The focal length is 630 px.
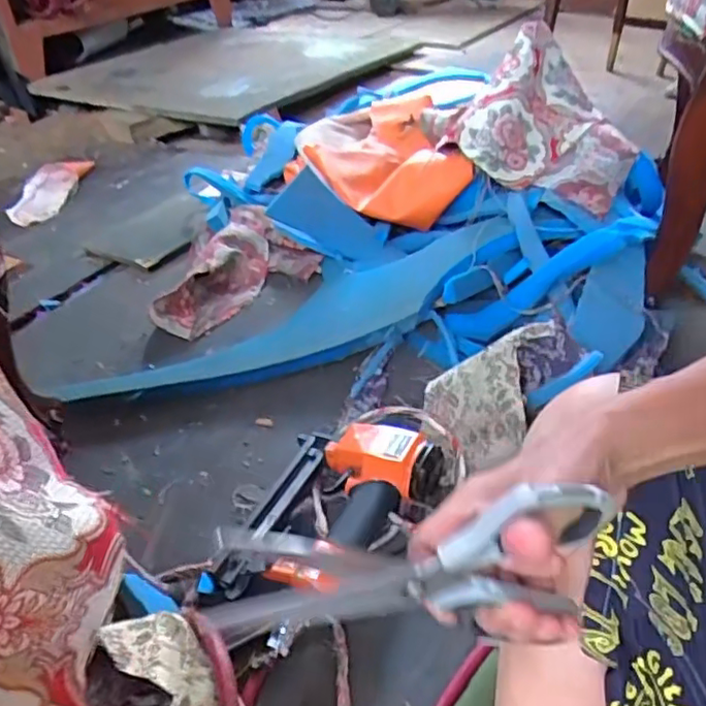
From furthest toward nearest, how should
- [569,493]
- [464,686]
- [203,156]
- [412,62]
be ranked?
[412,62] → [203,156] → [464,686] → [569,493]

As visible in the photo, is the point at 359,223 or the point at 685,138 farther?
the point at 359,223

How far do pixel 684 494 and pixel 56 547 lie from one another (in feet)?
1.262

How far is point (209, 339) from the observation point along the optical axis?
34.10 inches

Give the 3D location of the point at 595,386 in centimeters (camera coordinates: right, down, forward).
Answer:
(18.3, 2.5, 47.3)

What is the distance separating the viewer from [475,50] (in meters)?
2.160

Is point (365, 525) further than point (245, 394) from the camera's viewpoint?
No

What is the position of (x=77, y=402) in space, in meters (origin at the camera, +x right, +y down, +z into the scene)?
(-0.337, 0.060, 0.768)

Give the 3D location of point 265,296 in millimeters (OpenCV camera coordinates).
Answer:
(-132, -85, 944)

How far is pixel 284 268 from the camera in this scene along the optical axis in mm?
978

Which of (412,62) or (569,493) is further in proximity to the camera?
(412,62)

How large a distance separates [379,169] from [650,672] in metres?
0.819

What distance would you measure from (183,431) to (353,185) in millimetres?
463

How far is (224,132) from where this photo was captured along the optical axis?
1.602 metres

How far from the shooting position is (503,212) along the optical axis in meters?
0.868

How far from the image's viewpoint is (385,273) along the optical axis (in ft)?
2.841

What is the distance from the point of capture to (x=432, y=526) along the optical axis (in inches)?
14.18

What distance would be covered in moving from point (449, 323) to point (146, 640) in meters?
0.501

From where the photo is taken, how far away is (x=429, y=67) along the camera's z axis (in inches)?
78.01

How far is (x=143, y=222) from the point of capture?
1114mm

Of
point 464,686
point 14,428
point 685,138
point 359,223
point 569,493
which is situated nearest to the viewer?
point 569,493

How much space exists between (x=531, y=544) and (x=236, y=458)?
1.615 ft

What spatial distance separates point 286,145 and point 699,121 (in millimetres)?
705
